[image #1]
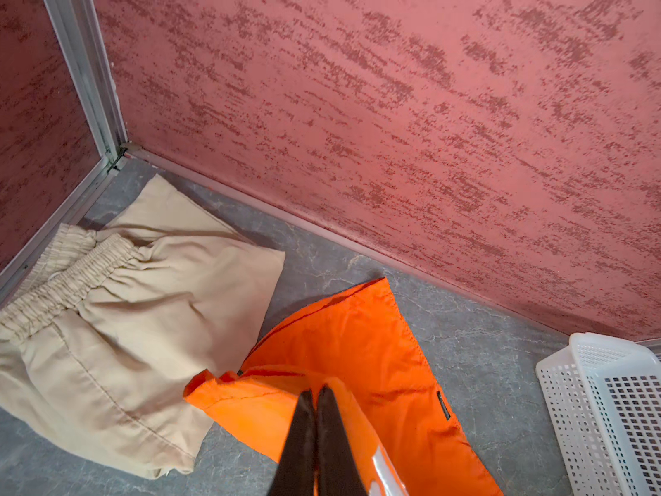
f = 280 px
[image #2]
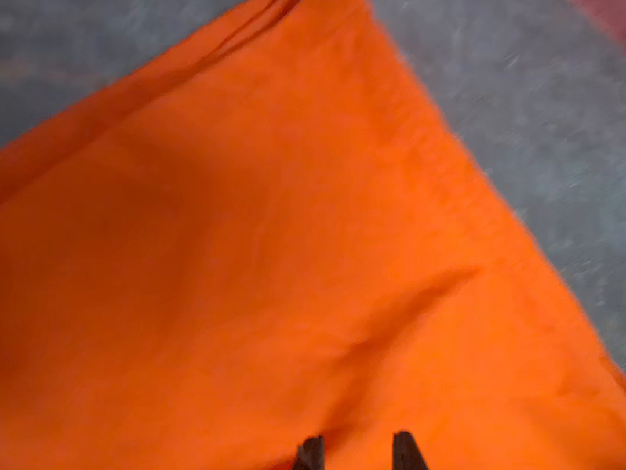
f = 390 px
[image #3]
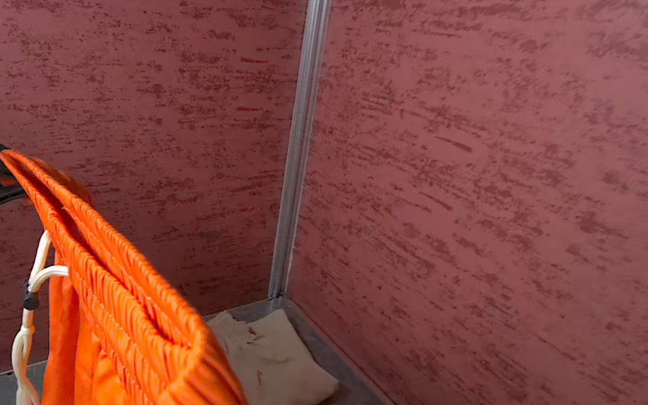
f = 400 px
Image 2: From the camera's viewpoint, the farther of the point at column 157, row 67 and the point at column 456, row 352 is the point at column 456, row 352.
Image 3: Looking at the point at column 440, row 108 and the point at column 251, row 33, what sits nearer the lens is the point at column 440, row 108.
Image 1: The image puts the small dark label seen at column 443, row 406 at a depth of 45.7 cm.
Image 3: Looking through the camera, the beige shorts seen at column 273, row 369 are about 75.7 cm away.
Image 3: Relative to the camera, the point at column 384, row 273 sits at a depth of 80.8 cm.
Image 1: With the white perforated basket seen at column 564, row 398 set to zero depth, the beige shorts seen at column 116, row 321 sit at -21.7 cm.
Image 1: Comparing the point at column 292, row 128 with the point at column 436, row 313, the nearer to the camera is the point at column 292, row 128.
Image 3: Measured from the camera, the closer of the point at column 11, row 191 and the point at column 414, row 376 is the point at column 11, row 191.
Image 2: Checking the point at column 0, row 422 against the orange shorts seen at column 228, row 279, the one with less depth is the point at column 0, row 422.
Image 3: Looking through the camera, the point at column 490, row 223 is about 64.1 cm away.
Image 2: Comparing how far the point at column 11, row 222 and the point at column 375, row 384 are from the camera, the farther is the point at column 375, row 384.
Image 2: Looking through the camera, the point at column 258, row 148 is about 19.9 cm away.
